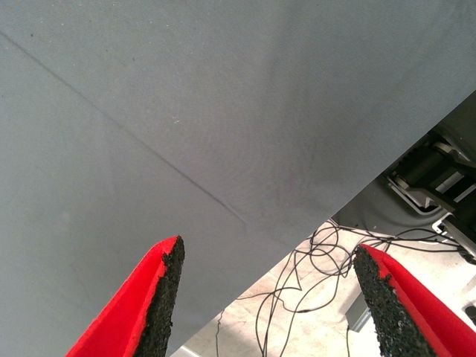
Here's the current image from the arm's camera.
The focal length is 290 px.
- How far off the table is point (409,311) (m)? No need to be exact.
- About 0.22 m
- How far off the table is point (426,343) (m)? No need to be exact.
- About 0.23 m
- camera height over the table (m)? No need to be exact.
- About 0.28 m
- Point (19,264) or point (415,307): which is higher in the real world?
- Point (415,307)
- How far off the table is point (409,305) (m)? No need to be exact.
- About 0.22 m
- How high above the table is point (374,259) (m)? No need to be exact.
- About 0.20 m
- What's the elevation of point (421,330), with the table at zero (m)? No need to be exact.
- About 0.23 m
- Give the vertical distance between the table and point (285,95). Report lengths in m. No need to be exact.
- About 0.00 m
